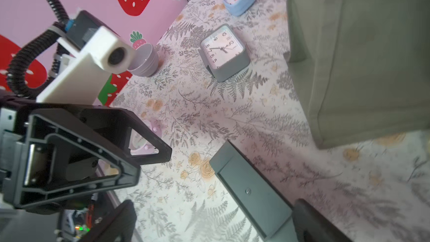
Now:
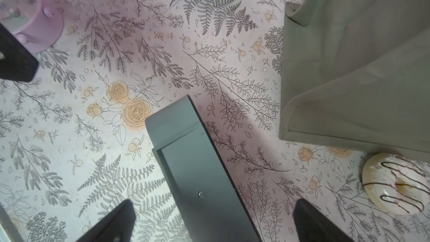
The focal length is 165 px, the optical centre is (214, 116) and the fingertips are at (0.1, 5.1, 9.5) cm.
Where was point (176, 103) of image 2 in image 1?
[222, 146]
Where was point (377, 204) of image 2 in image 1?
out of view
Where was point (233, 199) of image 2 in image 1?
[267, 188]
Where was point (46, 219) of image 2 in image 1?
out of view
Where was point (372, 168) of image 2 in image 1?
out of view
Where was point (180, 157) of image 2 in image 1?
[229, 174]
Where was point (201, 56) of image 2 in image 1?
[237, 115]
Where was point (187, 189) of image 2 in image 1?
[240, 193]
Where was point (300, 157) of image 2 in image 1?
[347, 159]
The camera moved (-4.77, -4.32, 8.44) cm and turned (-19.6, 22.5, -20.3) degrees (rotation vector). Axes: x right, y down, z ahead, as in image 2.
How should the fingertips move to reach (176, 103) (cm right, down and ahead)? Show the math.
Same point in image 1: (222, 146)
Lens distortion: small, but non-square pixels can throw off triangulation
Estimated depth ≈ 14.2 cm
Right of the camera = (x - centre x) × depth / focal length = (176 - 214) × 14.2 / 165 = -3.3 cm
Down from the camera = (y - centre y) × depth / focal length = (103 - 116) × 14.2 / 165 = -1.1 cm
Offset = (right, down, depth) - fingertips = (-3.3, -1.1, 14.2) - (0.1, 5.1, 9.5) = (-3.4, -6.2, 4.7) cm
Is that point where the fingertips would close? no
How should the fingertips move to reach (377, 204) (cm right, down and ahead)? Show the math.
Same point in image 1: out of view, so can't triangulate
Estimated depth ≈ 20.9 cm
Right of the camera ≈ 20.7 cm
Down from the camera ≈ 10.4 cm
Offset = (right, down, depth) - fingertips = (20.7, 10.4, 20.9) - (0.1, 5.1, 9.5) = (20.6, 5.3, 11.4) cm
Is that point where the fingertips would close? no
